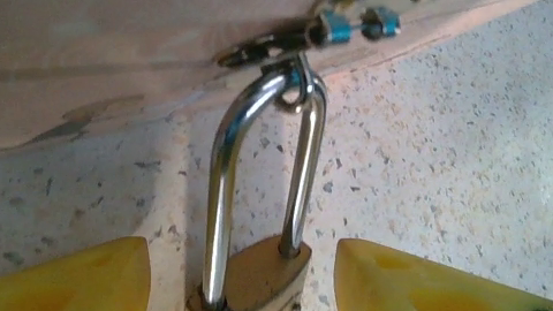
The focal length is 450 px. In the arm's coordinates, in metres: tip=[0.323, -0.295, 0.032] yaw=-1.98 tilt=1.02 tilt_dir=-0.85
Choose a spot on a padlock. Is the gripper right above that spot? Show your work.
Padlock: at (243, 309)
Going straight down, the gripper lands at: (228, 264)
Gap right in the image ≈ -0.002 m
Gap up in the image ≈ -0.008 m
Image right, in the arm's axes = (cos(yaw), sin(yaw)) = (cos(-1.98), sin(-1.98)) = (-0.398, -0.917)
Image up, in the arm's axes = (-sin(yaw), cos(yaw)) = (0.917, -0.398)
Move = gap right × image right + gap up × image up = -0.002 × (-0.398, -0.917) + (-0.008) × (0.917, -0.398) = (-0.007, 0.005) m
New position = tip + move = (0.323, -0.295) + (-0.007, 0.005) = (0.316, -0.290) m
Distance to move = √((-0.007)² + 0.005²) = 0.009 m
Lined up (within 0.02 m)? 0.009 < 0.02, so yes
